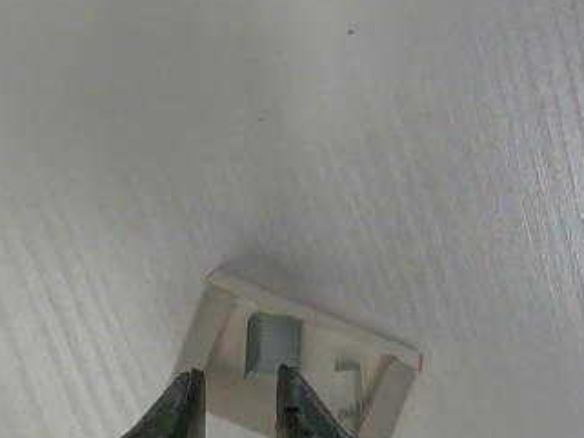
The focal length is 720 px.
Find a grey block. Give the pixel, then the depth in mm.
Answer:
[270, 342], 168 mm

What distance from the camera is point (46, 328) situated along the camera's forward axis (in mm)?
177

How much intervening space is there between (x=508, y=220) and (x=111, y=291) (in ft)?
0.310

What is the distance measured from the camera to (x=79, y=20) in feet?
0.541

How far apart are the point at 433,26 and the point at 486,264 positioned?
5.3 centimetres

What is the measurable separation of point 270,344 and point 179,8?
0.079 metres

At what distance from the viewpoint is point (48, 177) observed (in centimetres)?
17.1

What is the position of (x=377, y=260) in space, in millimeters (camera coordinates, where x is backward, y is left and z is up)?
(-164, -19, -10)

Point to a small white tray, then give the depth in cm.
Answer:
(382, 371), 16.7 cm

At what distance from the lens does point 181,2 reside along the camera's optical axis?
161 millimetres

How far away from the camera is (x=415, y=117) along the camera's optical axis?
6.23 inches

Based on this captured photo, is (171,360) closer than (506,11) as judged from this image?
No

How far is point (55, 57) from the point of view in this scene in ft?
0.547

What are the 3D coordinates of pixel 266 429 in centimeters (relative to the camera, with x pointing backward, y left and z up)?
(-17.3, 0.6, -5.2)

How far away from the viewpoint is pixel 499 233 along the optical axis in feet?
0.523

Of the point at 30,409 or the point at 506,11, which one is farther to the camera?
the point at 30,409

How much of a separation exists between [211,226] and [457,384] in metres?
0.068

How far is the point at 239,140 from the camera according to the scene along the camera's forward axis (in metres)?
0.164

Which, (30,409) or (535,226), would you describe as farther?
(30,409)
